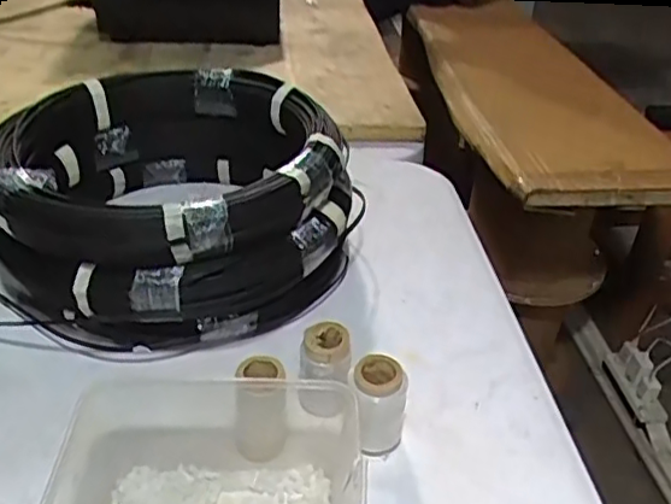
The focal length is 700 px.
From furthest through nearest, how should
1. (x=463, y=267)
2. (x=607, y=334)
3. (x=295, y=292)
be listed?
1. (x=607, y=334)
2. (x=463, y=267)
3. (x=295, y=292)

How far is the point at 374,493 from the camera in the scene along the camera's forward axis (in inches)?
18.05

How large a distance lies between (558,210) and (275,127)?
54.9 centimetres

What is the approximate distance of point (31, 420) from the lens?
0.504 meters

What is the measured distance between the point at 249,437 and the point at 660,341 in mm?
1244

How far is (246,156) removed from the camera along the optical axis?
29.42 inches

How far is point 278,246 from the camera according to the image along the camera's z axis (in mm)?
543

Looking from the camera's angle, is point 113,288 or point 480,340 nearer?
point 113,288

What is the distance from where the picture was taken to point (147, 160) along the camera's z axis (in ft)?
2.440

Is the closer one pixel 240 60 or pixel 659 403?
pixel 240 60

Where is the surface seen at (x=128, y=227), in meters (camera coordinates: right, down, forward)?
(-0.147, -0.018, 0.499)

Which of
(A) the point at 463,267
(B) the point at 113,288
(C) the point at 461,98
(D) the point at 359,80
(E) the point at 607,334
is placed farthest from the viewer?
(E) the point at 607,334

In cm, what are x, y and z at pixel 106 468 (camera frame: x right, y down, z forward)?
(-15.1, 14.2, 46.3)

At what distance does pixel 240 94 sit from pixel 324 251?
0.757 ft

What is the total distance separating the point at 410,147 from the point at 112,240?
1.565ft

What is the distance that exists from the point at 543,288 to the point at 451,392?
0.836m

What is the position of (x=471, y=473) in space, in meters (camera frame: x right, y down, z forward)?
(0.094, 0.153, 0.483)

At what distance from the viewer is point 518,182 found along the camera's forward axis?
1087mm

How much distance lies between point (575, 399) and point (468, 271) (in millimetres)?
963

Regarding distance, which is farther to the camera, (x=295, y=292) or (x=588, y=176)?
(x=588, y=176)

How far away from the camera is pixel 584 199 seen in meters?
1.046

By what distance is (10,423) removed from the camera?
50.1 centimetres

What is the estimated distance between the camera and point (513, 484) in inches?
18.85
